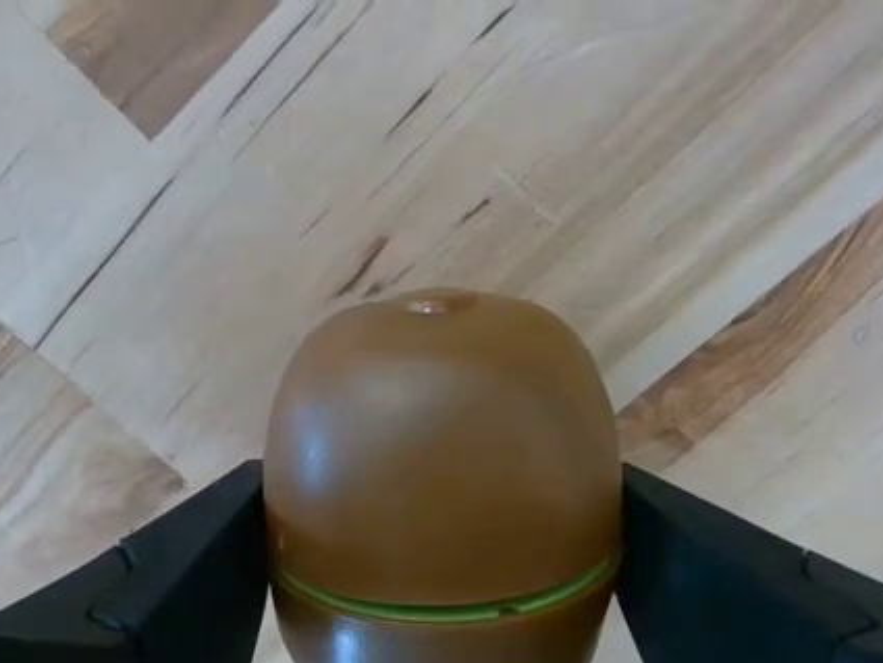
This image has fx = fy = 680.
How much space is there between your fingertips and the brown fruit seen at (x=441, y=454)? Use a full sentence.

Right now, the brown fruit seen at (x=441, y=454) is 34 mm from the gripper tips.

